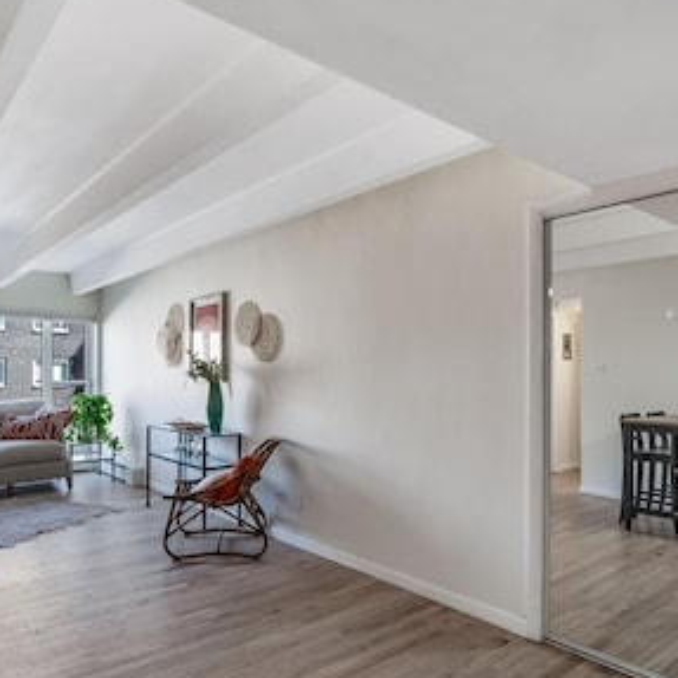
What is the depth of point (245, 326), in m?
4.801
